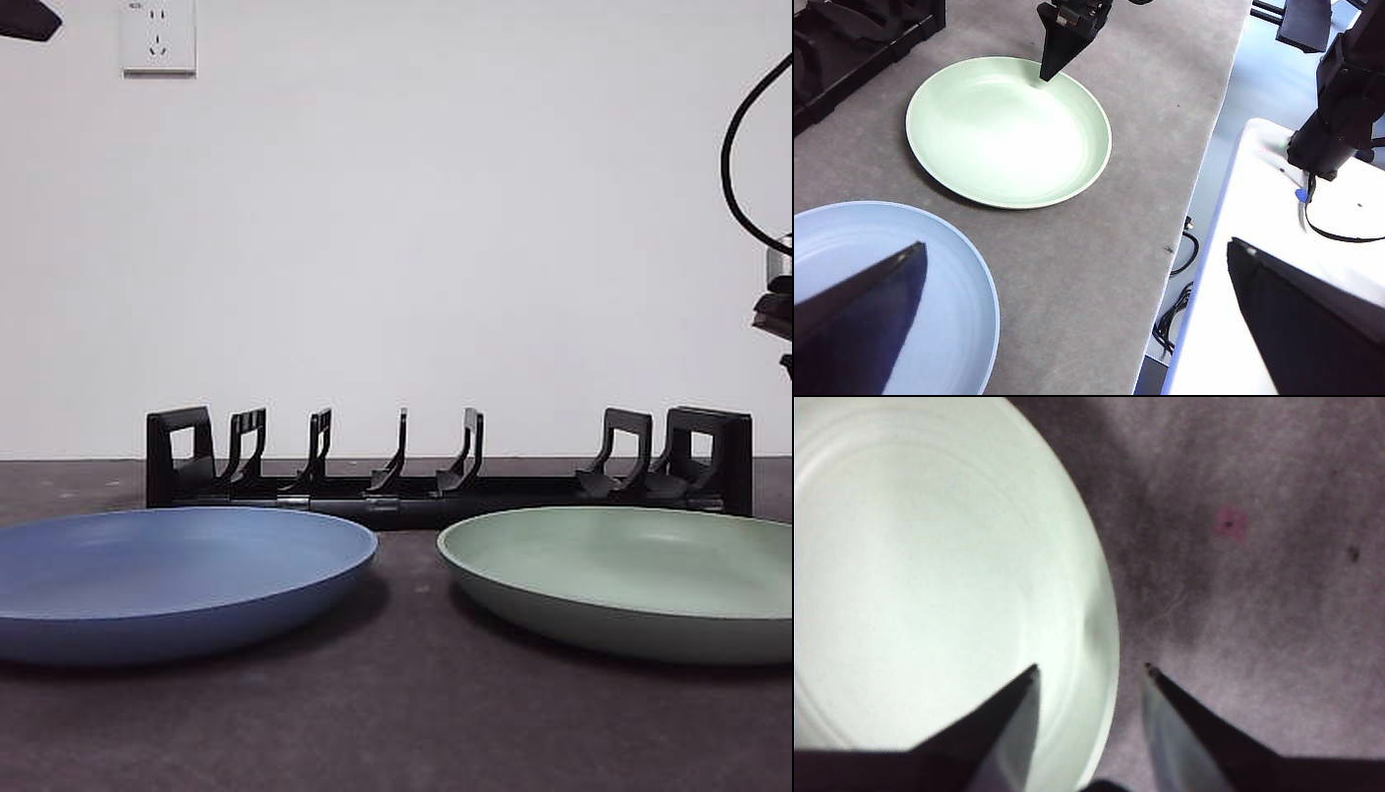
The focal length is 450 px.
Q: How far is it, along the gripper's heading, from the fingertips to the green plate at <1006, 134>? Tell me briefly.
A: That'd be 0.337 metres.
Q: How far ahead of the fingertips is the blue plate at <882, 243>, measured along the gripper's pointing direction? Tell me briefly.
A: Roughly 0.205 metres.
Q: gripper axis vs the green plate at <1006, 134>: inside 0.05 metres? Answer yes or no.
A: no
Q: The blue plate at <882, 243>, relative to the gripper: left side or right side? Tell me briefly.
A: The blue plate at <882, 243>? left.
